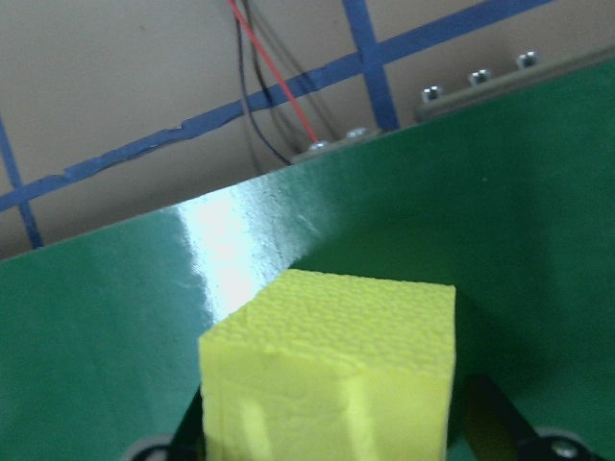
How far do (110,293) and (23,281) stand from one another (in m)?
0.049

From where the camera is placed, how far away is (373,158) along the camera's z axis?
0.463 ft

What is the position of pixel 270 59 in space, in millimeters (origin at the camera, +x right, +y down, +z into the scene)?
(-20, -83, 216)

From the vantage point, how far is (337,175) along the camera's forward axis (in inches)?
5.75

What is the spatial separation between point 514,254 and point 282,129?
12.8cm

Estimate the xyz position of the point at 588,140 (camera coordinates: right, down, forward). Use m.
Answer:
(0.076, -0.025, 0.122)

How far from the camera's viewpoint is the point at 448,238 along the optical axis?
0.457 ft

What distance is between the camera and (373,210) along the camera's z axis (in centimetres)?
14.5

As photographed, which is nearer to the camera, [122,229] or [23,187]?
[122,229]

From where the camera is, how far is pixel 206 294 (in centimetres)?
17.2

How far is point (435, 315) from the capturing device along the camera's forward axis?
12.5 centimetres

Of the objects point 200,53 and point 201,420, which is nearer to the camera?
point 201,420

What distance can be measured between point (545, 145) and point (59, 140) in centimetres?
26.0

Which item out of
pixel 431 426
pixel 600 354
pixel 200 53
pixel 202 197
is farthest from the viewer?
pixel 200 53

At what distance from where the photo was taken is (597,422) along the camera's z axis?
13.5 cm

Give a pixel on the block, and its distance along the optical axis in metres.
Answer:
[332,365], 0.106 metres

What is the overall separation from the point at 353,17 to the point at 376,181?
9.9 centimetres

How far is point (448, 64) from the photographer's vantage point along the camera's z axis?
0.192m
